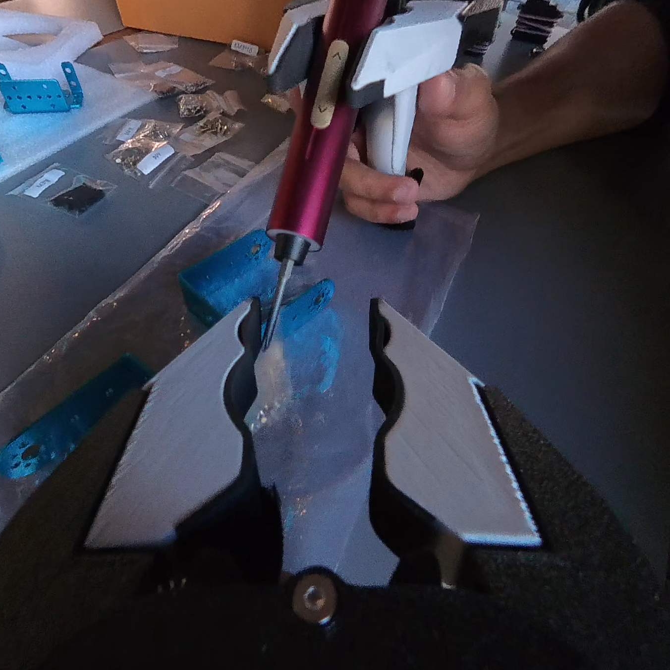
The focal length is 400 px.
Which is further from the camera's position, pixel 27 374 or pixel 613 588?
pixel 27 374

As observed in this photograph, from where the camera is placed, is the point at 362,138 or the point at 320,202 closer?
the point at 320,202

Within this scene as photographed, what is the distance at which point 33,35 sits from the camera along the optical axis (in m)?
0.409

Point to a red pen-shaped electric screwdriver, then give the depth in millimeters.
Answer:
(308, 153), 131 millimeters

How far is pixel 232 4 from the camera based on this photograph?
411 mm

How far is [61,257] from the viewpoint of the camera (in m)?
0.237

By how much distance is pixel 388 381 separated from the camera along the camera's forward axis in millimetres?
105

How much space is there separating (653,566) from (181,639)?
204 mm

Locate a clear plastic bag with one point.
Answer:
(391, 266)

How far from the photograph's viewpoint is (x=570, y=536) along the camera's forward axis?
0.210 feet

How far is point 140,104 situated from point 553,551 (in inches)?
16.72

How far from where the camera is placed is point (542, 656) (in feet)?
0.154

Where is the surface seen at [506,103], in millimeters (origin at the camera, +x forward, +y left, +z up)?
(320, -133, 183)

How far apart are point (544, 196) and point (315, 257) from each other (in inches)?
7.79

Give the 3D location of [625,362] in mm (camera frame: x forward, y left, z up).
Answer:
(232, -164, -15)

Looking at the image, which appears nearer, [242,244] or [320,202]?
[320,202]

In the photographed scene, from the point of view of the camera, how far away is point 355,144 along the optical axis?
0.246 metres

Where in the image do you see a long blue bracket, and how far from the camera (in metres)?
(72,420), 0.169 metres

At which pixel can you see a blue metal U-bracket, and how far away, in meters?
(226, 282), 0.237 meters

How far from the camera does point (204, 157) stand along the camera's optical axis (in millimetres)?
312

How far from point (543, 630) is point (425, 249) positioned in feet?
0.801
